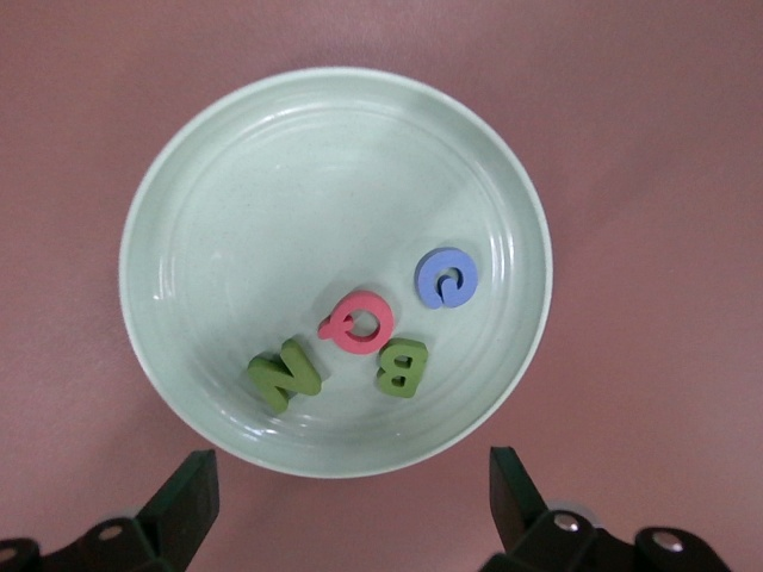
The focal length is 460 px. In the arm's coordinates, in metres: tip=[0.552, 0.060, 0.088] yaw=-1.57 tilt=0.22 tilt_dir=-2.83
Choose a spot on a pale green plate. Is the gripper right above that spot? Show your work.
Pale green plate: pixel (335, 272)
Spot straight below the gripper: (351, 354)
Offset right in the image ≈ -0.006 m
Offset up in the image ≈ 0.043 m
Image right, in the arm's axes = (cos(yaw), sin(yaw)) = (cos(-1.57), sin(-1.57)) = (0.001, -1.000)
Image up, in the arm's axes = (-sin(yaw), cos(yaw)) = (1.000, 0.001)
Move = offset right × image right + offset up × image up = -0.006 × (0.001, -1.000) + 0.043 × (1.000, 0.001) = (0.043, 0.006) m
Goal = tip + move = (0.552, 0.060) + (0.043, 0.006) = (0.595, 0.066) m
Length of the move = √(0.043² + 0.006²) = 0.043 m
Lined up (within 0.02 m)? 0.043 ≥ 0.02, so no
